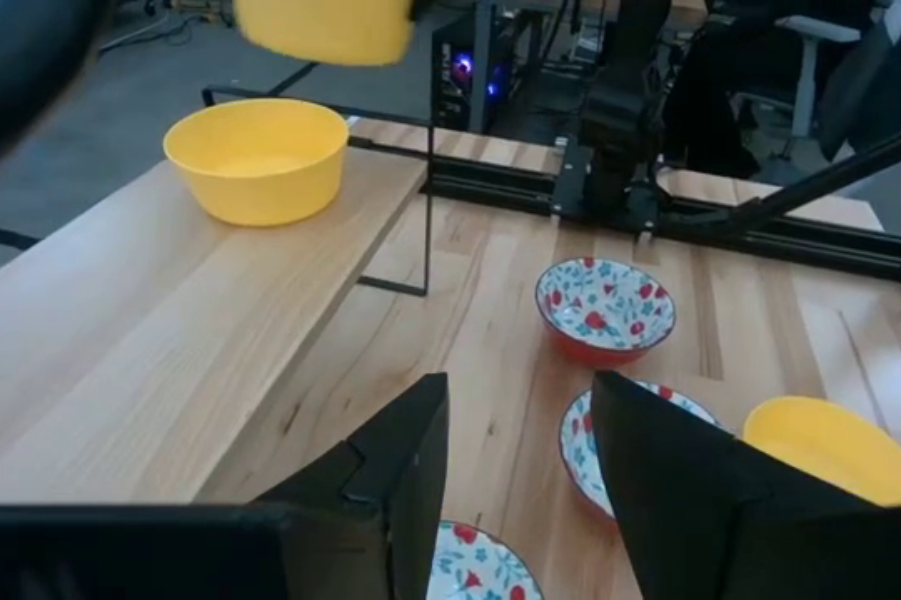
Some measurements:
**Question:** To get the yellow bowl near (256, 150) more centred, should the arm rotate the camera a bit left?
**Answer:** Yes

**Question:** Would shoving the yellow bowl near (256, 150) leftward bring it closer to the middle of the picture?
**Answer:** No

